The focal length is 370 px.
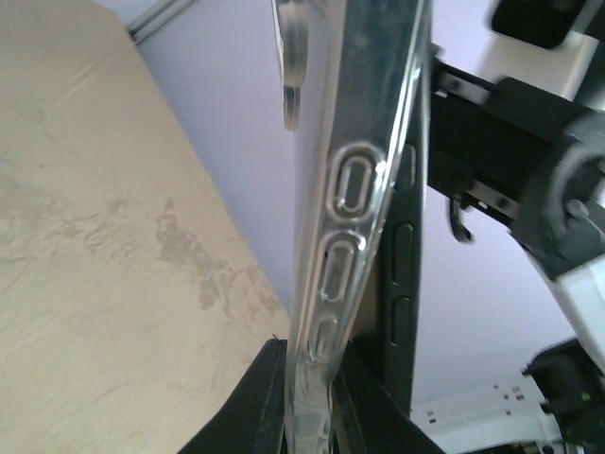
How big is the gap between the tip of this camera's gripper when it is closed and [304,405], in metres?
0.02

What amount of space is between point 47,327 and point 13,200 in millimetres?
120

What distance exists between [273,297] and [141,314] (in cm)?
33.2

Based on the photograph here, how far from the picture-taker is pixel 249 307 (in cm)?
61.4

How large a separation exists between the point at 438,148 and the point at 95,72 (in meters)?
0.52

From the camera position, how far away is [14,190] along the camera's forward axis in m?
0.34

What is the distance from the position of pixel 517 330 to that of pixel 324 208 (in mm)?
837

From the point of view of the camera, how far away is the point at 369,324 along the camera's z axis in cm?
7.5

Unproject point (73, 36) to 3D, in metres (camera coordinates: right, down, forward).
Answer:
(-0.325, -0.270, 0.515)

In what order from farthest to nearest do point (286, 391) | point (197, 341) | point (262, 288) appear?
point (262, 288) > point (197, 341) > point (286, 391)

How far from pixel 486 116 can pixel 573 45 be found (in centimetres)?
4.9

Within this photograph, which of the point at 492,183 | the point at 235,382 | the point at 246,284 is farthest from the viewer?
the point at 246,284

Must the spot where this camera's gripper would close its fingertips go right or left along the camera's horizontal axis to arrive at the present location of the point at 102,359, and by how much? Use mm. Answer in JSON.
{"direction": "left", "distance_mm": 187}

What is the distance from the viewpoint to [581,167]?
0.16 m

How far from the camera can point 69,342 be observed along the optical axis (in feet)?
1.04

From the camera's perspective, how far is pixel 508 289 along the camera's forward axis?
0.72 metres

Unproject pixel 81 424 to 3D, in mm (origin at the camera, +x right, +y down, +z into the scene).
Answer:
(-181, 160, 298)

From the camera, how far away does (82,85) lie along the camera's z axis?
0.49 meters

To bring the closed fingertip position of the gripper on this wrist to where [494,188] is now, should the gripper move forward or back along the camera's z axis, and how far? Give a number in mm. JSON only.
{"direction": "forward", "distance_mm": 110}

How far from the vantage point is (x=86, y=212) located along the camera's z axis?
39.9 centimetres

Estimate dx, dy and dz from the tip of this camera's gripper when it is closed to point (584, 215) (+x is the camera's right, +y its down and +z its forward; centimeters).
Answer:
(13.1, -4.0, 7.7)

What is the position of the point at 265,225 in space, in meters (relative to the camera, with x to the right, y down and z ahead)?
(-0.081, -0.006, 0.776)

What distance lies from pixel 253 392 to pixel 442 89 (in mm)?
209

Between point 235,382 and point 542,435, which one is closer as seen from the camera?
point 542,435

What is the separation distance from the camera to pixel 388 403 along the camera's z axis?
60 mm

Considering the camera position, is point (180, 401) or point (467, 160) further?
point (180, 401)
